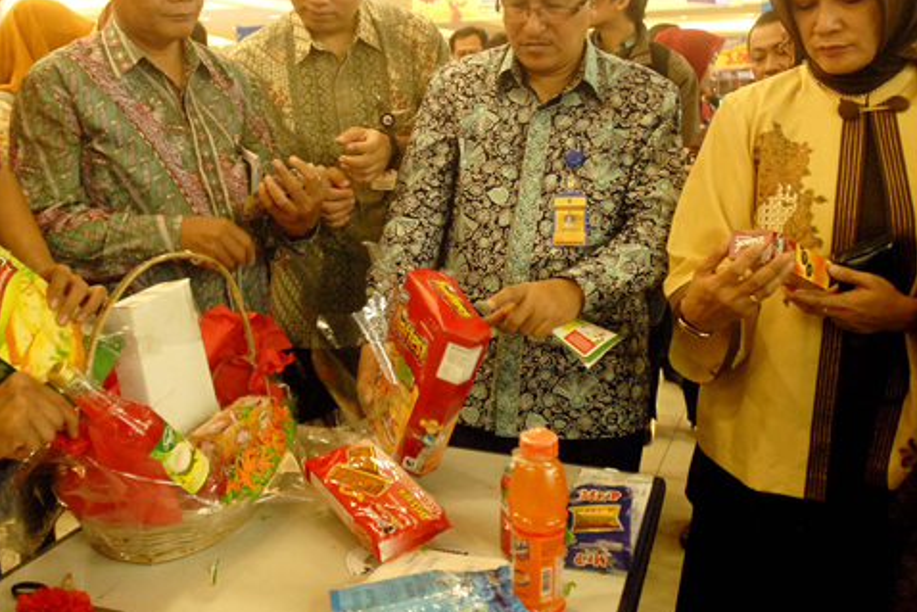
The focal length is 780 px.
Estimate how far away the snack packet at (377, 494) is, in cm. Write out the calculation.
Edges: (333, 450), (419, 547)
Physical span ≈ 20.5 cm
Span in the image = √((419 − 333)² + (547 − 450)²) = 130 px
Depth = focal length × physical span / span in the image = 780 × 20.5 / 130 = 123.0 cm
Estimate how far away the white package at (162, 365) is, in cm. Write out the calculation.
Edges: (148, 287), (183, 434)
Physical span ≈ 23.7 cm
Span in the image = √((183 − 148)² + (434 − 287)²) = 151 px
Depth = focal length × physical span / span in the image = 780 × 23.7 / 151 = 122.4 cm
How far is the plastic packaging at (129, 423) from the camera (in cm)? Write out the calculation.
Edges: (49, 382), (209, 463)
Physical span ≈ 24.5 cm
Span in the image = √((209 − 49)² + (463 − 382)²) = 179 px
Depth = focal length × physical span / span in the image = 780 × 24.5 / 179 = 106.8 cm
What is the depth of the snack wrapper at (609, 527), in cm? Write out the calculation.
Edges: (609, 469), (609, 572)
Physical span ≈ 15.9 cm
Span in the image = 572 − 469 = 103 px
Depth = focal length × physical span / span in the image = 780 × 15.9 / 103 = 120.4 cm
